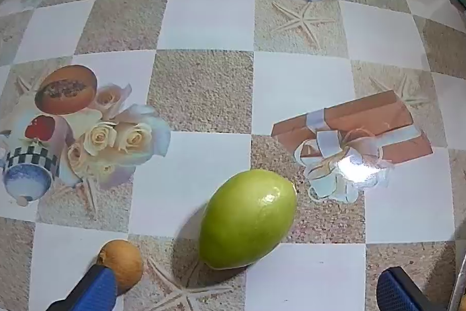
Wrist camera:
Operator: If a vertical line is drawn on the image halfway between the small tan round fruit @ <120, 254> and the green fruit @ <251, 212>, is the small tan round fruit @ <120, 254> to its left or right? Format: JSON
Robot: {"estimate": "left"}
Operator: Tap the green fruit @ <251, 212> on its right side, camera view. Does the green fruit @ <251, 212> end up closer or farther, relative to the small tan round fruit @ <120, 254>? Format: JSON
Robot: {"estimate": "closer"}
